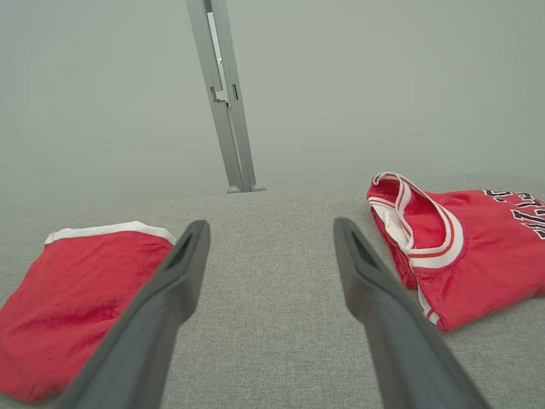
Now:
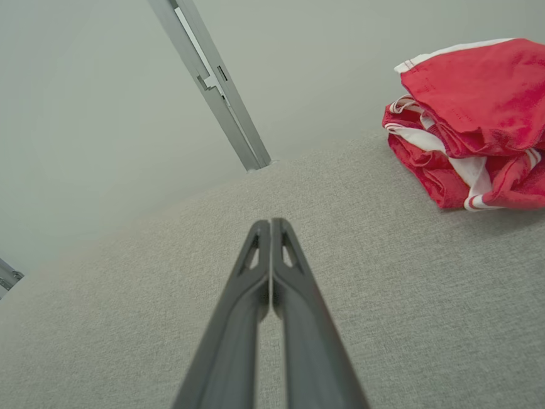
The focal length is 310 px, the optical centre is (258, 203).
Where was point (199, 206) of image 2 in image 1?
[180, 212]
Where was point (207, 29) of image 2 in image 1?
[233, 47]
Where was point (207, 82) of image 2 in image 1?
[218, 95]
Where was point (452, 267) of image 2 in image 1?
hidden
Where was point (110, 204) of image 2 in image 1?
[82, 178]
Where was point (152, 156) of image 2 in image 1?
[141, 145]
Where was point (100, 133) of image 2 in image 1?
[96, 107]
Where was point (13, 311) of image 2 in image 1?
out of view
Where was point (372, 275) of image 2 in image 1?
[332, 328]
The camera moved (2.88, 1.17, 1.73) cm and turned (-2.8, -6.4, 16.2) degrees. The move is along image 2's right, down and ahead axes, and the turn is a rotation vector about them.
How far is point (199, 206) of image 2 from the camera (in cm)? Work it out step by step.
In image 1: (180, 212)
Lens distortion: small
With the camera's turn undone = (180, 212) rotated by (2.8, 6.4, -16.2) degrees = (219, 213)
Parallax in x = 219 - 199 = 20 px
Pixels from centre = 219 - 258 = -39 px
Depth = (focal length * move right - pixels from centre * move ahead) / parallax = (310 * 2.88 - (-39) * 1.73) / 20 = (892.8 - (-67.47)) / 20 = 960.27 / 20 = 48.0 cm
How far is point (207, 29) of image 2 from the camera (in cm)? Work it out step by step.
In image 1: (233, 47)
Lens distortion: small
With the camera's turn undone = (233, 47) rotated by (2.8, 6.4, -16.2) degrees = (222, 38)
Parallax in x = 222 - 207 = 15 px
Pixels from centre = 222 - 258 = -36 px
Depth = (focal length * move right - pixels from centre * move ahead) / parallax = (310 * 2.88 - (-36) * 1.73) / 15 = (892.8 - (-62.28)) / 15 = 955.08 / 15 = 63.7 cm
